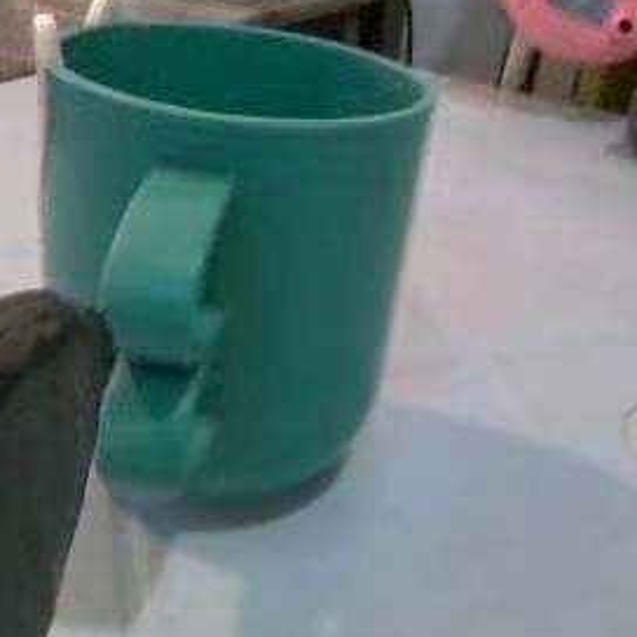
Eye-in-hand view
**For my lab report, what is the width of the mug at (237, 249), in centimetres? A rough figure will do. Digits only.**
7

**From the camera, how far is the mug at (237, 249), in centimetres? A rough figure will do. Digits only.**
17

